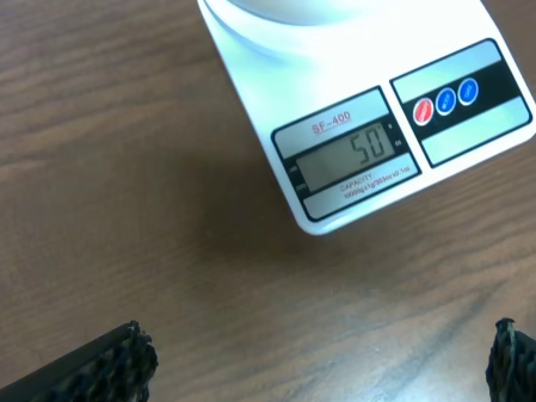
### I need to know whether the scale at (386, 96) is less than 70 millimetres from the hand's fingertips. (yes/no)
No

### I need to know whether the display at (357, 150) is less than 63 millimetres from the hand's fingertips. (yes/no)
No

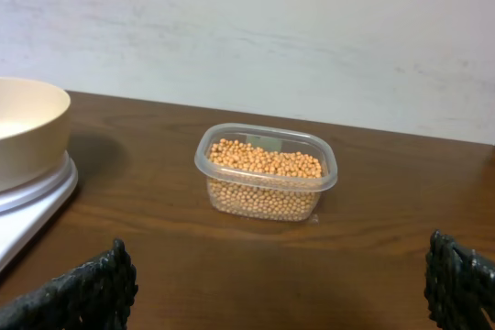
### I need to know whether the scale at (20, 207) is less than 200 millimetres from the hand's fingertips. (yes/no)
No

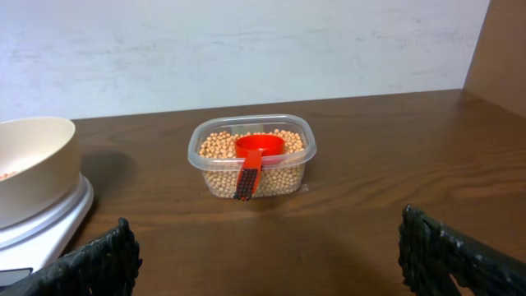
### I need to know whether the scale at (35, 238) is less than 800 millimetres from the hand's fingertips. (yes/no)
Yes

